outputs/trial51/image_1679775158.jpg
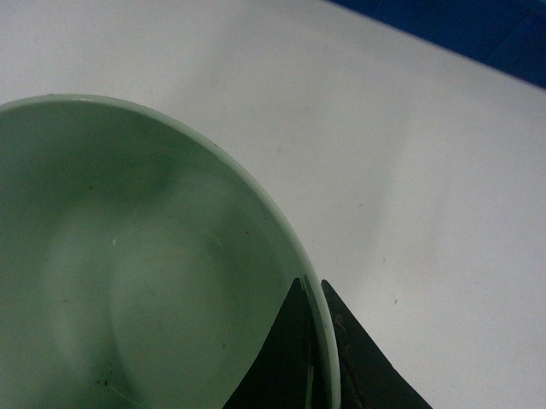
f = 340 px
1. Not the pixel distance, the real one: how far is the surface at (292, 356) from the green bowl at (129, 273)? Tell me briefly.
approx 7.9 cm
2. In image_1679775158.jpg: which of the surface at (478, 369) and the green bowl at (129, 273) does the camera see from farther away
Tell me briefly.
Farther: the surface at (478, 369)
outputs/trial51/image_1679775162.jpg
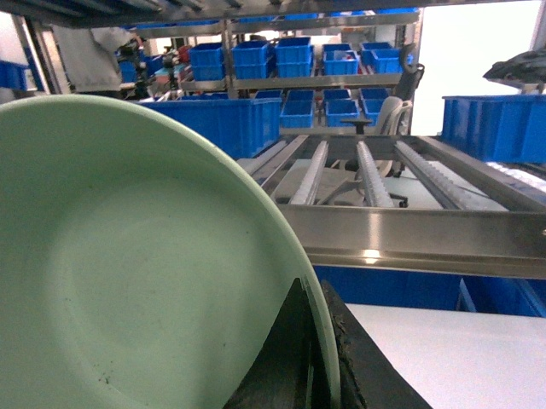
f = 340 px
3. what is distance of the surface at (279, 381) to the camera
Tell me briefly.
Roughly 6.4 cm.
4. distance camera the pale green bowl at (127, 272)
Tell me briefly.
Somewhere near 12.4 cm.
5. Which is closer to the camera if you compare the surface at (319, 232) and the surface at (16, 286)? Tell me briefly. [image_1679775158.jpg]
The surface at (16, 286) is in front.
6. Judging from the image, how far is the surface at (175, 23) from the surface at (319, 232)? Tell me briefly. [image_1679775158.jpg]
I'd say 18.3 cm.
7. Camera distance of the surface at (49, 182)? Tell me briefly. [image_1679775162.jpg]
It's roughly 10.9 cm from the lens.
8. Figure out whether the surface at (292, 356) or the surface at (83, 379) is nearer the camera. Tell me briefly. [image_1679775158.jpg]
That's the surface at (292, 356).
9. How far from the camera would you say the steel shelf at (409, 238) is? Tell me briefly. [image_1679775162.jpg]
Its depth is about 52.0 cm.
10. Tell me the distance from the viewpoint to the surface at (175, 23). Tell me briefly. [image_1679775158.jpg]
Roughly 24.7 cm from the viewpoint.
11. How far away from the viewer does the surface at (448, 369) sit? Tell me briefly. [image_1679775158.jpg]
Depth: 18.8 cm.
